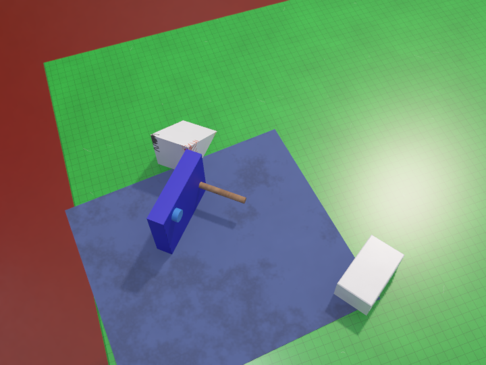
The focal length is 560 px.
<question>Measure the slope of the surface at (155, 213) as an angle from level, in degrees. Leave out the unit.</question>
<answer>0</answer>
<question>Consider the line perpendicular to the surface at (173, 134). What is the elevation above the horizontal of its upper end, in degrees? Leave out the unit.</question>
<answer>50</answer>
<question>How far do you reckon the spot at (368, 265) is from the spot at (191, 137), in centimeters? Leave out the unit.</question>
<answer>28</answer>
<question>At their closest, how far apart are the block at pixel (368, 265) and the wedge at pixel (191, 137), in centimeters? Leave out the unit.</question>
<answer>24</answer>
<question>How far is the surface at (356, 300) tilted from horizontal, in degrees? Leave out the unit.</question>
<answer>89</answer>
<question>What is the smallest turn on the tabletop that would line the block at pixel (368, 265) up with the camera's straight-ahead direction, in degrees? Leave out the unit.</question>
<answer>39</answer>
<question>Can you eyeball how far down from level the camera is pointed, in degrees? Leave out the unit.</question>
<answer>58</answer>
